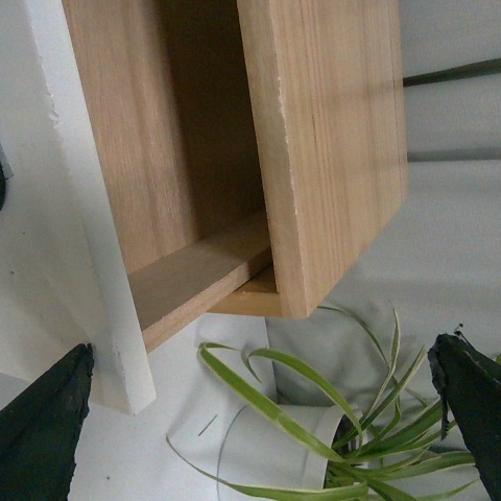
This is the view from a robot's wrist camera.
- The green plant @ <305, 433>: how do the jaws need to move on all three axes to get there?
- right: 80 mm, down: 273 mm, forward: 180 mm
- What is the projected distance from the fingertips to the white pot @ <254, 444> along the approach direction?
- 222 mm
- From the wrist camera view, is the white pot @ <254, 444> on the gripper's left side? True or false?
- false
- Q: Based on the wrist camera image, which vertical direction must the end effector shift to point directly at the white pot @ <254, 444>?
- down
